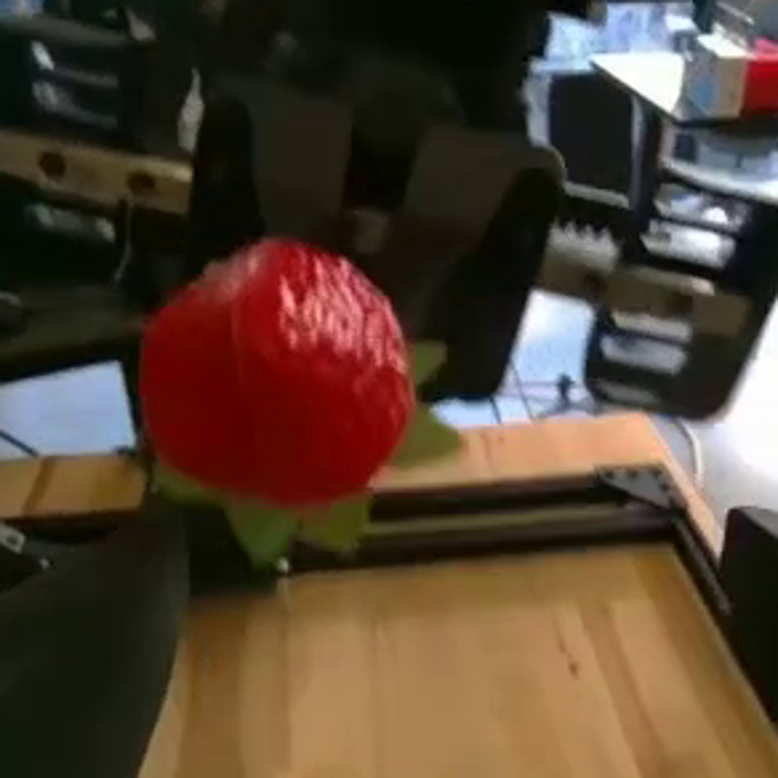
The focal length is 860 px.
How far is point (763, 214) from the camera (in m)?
0.193
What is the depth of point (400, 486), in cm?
74.2
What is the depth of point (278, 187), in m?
0.165
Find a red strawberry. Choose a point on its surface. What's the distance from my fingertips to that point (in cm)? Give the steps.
Where the fingertips would meet: at (474, 537), depth ≈ 10.9 cm
Red strawberry: at (275, 392), depth ≈ 9.5 cm
Ahead = object depth − fingertip depth = 9.5 − 10.9 = -1.4 cm
Right of the fingertips ≈ -2.3 cm
Down from the fingertips ≈ -1.8 cm
Total distance = √(ahead² + right² + down²) = √((-1.4)² + (-2.3)² + (-1.8)²) = 3.2 cm
